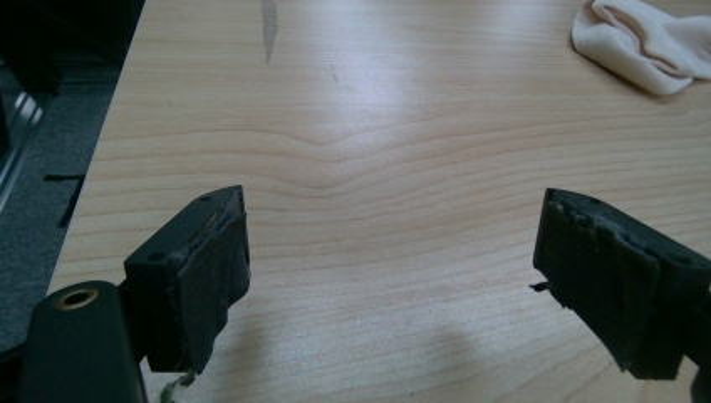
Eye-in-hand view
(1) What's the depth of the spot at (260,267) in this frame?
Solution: 4.8 inches
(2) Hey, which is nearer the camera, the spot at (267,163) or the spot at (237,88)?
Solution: The spot at (267,163)
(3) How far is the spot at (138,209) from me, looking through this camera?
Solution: 5.1 inches
